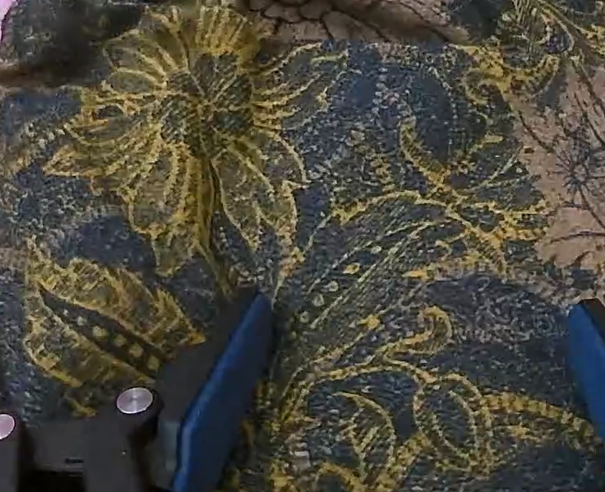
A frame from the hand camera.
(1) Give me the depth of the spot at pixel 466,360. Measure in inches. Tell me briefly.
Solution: That's 4.2 inches.
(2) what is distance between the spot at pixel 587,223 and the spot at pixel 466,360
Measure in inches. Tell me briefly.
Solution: approx 2.1 inches
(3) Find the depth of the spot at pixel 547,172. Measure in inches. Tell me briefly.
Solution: Approximately 5.0 inches.
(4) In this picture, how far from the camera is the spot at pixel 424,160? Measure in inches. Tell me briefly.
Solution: 5.2 inches from the camera.
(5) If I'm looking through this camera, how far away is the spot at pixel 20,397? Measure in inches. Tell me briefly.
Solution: That's 3.8 inches.
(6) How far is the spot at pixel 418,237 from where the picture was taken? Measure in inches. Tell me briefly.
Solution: That's 4.9 inches.
